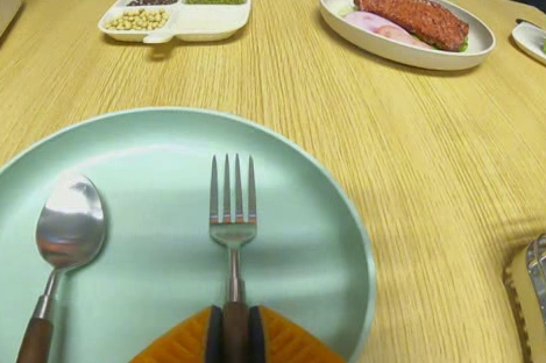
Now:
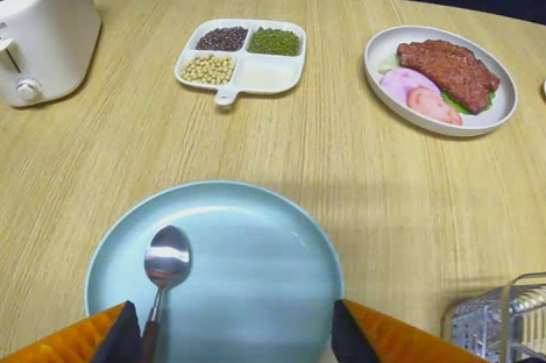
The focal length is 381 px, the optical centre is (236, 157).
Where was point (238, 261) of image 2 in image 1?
[177, 212]
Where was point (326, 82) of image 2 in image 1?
[278, 28]
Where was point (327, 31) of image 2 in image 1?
out of view
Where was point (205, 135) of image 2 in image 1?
[133, 82]
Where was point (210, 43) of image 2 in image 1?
[141, 2]
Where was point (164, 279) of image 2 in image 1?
[65, 255]
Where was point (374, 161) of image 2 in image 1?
[351, 96]
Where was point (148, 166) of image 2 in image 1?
[55, 118]
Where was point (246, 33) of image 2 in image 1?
out of view
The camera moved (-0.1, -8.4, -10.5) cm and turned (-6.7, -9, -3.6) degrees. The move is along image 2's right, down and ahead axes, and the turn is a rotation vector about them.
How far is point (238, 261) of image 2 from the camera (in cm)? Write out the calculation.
In image 1: (177, 212)
Lens distortion: too large to triangulate
Depth by eye ≈ 30.2 cm
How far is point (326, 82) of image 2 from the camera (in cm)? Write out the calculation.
In image 1: (278, 28)
Lens distortion: too large to triangulate
Depth by eye ≈ 44.8 cm
